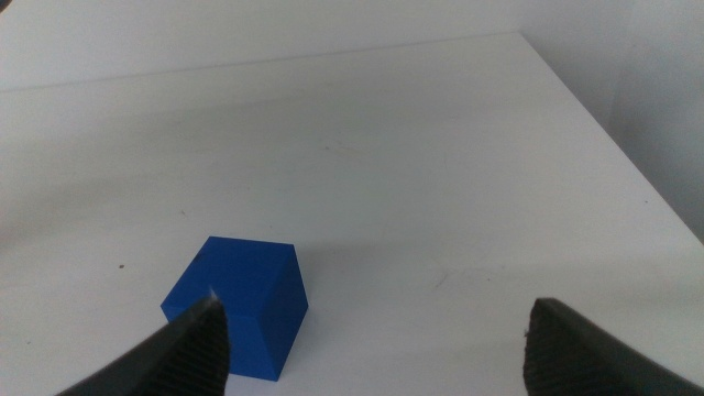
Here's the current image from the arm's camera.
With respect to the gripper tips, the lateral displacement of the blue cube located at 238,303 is 5.8cm left.
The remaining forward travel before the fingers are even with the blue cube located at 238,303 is 9.6cm.
